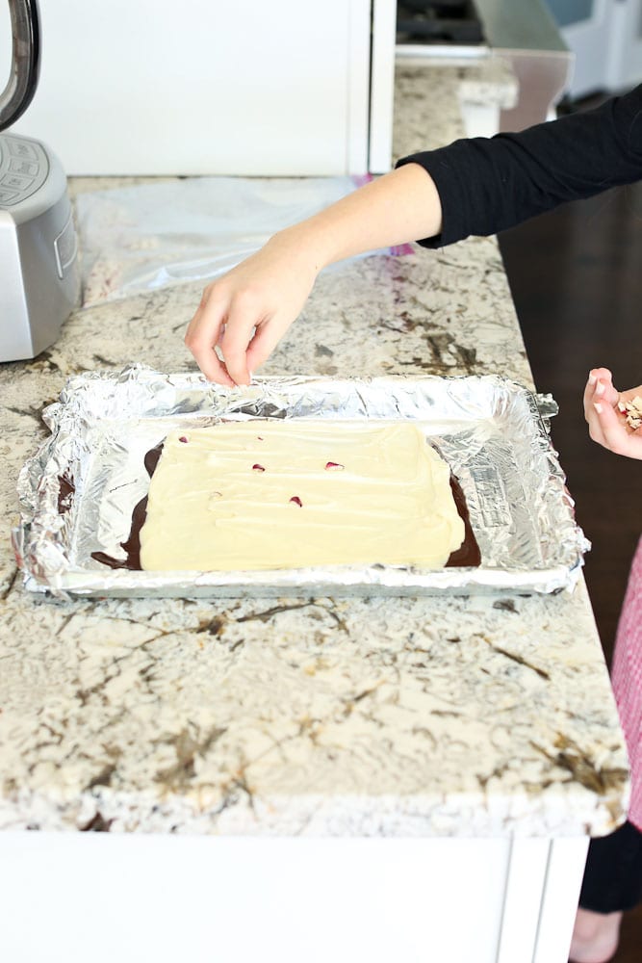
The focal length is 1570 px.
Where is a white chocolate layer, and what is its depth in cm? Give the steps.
Location: (311, 469)
Endpoints: (149, 501), (449, 495)
Size in pixels = √((449 − 149)² + (501 − 495)²) = 300 px
Physical size ≈ 23.9 cm
Depth = focal length × physical size / size in pixels = 1570 × 23.9 / 300 = 125.1 cm
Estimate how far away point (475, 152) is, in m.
1.398
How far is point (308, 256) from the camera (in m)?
1.279
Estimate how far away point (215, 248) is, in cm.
166.5
